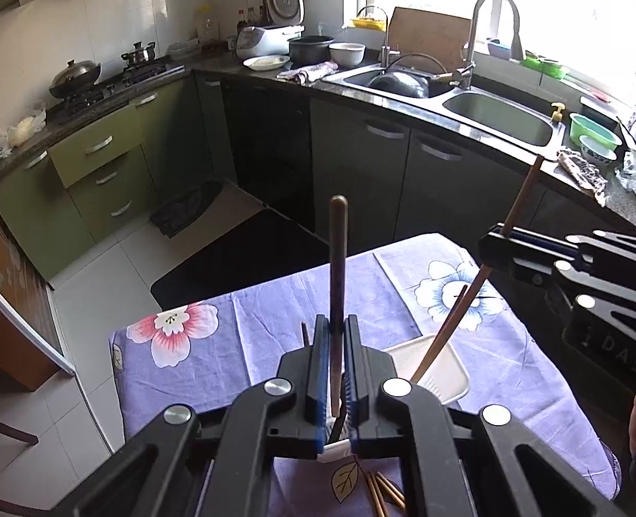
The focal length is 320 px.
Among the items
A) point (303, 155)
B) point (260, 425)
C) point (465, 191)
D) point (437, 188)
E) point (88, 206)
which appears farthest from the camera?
point (88, 206)

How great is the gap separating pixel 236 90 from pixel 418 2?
0.963 meters

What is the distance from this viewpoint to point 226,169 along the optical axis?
5.950 ft

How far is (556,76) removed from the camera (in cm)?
79.6

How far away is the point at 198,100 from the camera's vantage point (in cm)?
155.6

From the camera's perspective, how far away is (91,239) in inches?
58.88

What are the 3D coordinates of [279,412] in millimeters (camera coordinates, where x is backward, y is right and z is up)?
(-76, -10, -40)

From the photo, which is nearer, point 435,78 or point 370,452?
point 370,452

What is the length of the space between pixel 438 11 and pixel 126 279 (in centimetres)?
197.1

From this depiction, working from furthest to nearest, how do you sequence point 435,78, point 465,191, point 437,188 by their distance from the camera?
point 435,78 > point 437,188 > point 465,191

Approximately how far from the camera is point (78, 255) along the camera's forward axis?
1476 mm

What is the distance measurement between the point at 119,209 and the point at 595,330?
1945mm

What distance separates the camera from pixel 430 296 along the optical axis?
48.3 centimetres

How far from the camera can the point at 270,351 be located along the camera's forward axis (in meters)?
0.432

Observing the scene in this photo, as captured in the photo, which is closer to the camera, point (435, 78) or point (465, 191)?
point (465, 191)

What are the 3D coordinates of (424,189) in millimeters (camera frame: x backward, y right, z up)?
(-913, 323, 209)

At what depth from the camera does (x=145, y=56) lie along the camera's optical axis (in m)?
1.371

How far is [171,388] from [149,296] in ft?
3.916

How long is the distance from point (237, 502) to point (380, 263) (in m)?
0.503

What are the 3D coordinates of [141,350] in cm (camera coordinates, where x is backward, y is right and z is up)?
(-43.1, -27.6, -14.5)

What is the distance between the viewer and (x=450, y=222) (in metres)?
0.911

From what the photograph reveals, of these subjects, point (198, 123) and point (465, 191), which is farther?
point (198, 123)

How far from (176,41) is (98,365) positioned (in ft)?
6.691
